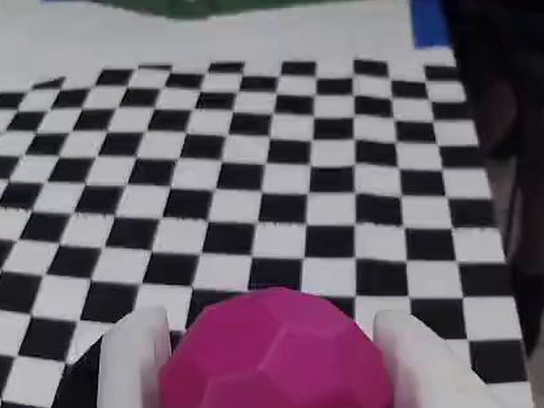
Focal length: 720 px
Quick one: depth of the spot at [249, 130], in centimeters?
34.7
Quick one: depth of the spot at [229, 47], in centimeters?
41.3
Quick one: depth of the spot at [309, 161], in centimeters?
32.8
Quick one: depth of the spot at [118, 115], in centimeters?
35.6
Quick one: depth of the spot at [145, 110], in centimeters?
36.1
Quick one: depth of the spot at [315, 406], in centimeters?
9.4
